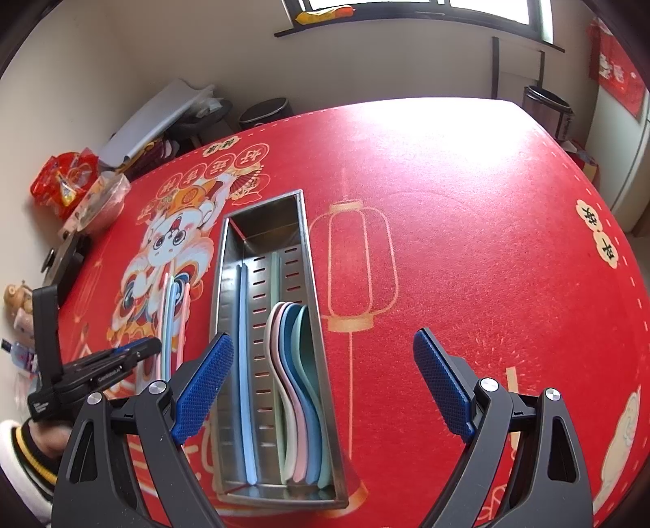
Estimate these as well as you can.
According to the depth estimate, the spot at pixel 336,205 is 29 cm from the camera.
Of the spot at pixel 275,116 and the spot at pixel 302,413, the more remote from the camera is the spot at pixel 275,116.
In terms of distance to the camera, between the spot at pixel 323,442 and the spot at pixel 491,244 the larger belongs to the spot at pixel 491,244.
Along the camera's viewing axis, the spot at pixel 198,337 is 24 cm out.
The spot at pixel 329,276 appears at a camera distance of 24 cm.
